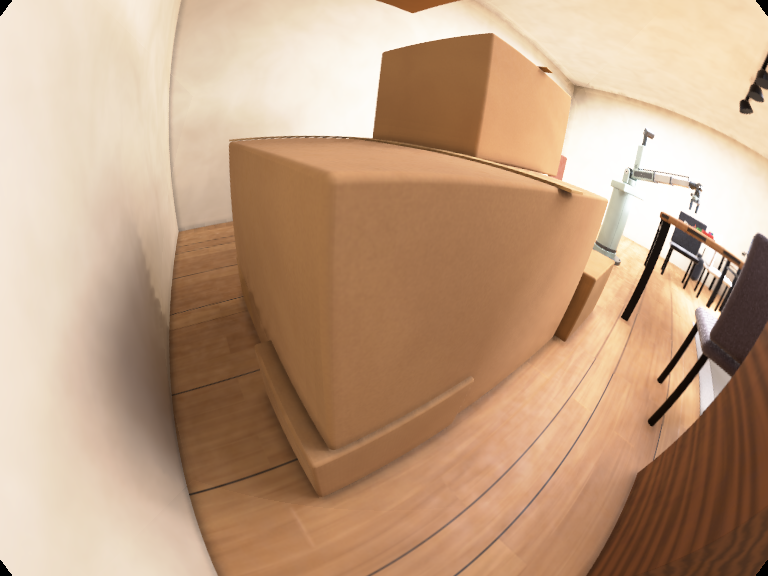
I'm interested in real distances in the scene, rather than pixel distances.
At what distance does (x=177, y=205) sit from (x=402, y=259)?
2.234 m

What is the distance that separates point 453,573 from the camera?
39.4 centimetres

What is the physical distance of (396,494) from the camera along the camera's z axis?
581 mm

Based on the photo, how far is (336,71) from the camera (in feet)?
6.210

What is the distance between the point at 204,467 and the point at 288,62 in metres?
2.522

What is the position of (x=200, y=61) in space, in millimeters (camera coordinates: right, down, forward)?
(-1322, -1631, 1265)

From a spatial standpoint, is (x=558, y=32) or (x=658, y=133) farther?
(x=658, y=133)

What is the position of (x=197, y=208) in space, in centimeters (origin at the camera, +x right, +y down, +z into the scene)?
(-147.7, -63.0, 184.8)

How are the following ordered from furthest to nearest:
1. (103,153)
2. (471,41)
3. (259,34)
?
(259,34) > (471,41) > (103,153)

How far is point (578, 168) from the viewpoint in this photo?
4.520 metres

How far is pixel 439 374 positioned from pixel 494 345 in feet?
0.680

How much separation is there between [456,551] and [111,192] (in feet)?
4.026

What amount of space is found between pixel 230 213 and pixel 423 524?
7.751 feet

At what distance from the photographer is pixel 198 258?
1492 mm

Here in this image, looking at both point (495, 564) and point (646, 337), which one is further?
point (646, 337)

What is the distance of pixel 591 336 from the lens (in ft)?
4.036

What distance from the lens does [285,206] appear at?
337 millimetres

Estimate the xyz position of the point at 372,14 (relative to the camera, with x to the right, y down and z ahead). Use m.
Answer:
(-0.103, -2.459, 1.701)

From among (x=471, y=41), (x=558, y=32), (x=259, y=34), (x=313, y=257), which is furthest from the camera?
(x=558, y=32)

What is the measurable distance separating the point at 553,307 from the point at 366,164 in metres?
0.900

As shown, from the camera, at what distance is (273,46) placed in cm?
150.1

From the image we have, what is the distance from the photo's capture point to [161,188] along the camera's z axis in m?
1.195

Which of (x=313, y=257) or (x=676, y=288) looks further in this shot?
(x=676, y=288)
